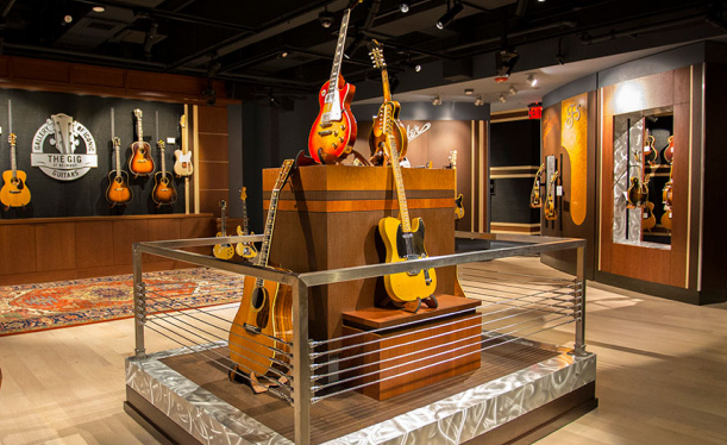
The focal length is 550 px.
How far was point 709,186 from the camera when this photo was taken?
6241mm

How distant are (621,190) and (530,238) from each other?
4.72 m

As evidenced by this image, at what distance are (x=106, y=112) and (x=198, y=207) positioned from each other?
201 cm

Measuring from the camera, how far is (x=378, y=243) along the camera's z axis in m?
2.72

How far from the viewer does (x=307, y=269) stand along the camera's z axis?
2.58 meters

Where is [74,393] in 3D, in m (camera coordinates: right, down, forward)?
(-1.76, 1.04, 3.18)

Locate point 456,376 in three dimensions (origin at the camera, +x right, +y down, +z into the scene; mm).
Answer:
(442, 748, 2718)

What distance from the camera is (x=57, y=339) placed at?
427cm

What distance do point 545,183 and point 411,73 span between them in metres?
2.88

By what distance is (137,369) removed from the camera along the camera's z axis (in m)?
2.79

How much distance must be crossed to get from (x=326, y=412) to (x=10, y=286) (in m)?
6.16

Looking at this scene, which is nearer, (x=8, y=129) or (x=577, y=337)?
(x=577, y=337)

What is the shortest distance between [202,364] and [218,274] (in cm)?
490

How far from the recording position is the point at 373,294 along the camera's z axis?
2750mm

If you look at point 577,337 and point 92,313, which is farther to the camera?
point 92,313

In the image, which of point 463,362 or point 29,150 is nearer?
point 463,362

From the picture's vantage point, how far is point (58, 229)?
703 centimetres

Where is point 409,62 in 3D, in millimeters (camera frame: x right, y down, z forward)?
(633, -2257, 7793)

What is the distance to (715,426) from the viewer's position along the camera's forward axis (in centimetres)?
297

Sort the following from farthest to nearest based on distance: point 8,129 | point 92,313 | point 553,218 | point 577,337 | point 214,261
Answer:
point 553,218
point 8,129
point 92,313
point 577,337
point 214,261

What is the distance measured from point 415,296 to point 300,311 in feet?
3.39

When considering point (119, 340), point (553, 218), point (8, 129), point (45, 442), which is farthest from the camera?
point (553, 218)

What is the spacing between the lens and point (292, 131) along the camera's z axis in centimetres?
1014
